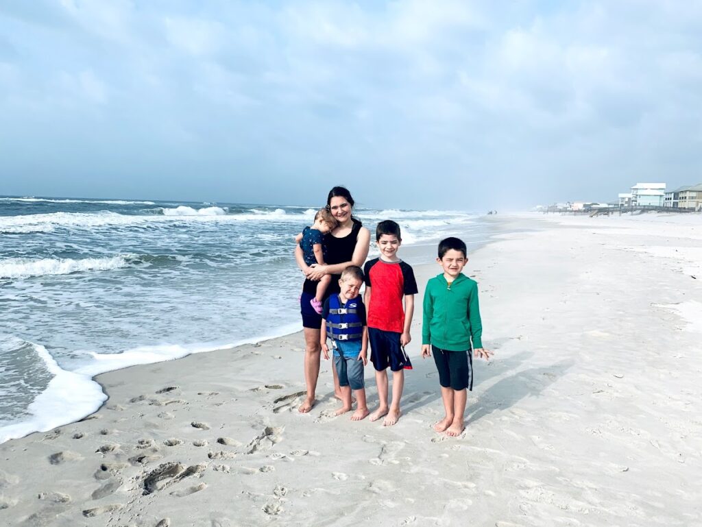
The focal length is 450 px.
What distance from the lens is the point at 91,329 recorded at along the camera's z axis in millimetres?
6281

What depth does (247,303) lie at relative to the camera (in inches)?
321

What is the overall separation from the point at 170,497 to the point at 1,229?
24603 millimetres

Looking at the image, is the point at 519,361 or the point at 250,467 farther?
the point at 519,361

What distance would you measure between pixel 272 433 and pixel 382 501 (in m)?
1.15

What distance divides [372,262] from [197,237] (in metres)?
20.0

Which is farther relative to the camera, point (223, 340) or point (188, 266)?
point (188, 266)

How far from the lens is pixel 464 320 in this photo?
3.30m

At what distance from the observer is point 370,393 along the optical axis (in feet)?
14.3

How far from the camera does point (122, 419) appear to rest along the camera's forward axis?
3.64 meters

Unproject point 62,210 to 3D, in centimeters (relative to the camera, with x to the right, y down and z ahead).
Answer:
(-2467, -451, 3847)

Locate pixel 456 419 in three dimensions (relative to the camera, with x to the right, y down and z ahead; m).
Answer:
(0.79, 1.17, 3.39)

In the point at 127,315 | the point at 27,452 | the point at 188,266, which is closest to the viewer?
the point at 27,452

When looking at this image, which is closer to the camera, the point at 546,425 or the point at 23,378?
the point at 546,425

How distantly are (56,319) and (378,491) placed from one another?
246 inches

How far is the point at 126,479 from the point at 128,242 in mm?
17835

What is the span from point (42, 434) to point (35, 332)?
3.29 metres

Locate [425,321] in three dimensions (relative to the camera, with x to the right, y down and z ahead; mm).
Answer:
(565, 443, 3426)

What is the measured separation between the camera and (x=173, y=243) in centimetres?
1881

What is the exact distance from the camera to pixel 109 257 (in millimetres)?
13633

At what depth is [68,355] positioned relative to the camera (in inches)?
207

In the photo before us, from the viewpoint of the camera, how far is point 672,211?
57.5 metres

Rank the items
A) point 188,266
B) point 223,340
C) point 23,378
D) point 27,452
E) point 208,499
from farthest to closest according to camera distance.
point 188,266, point 223,340, point 23,378, point 27,452, point 208,499
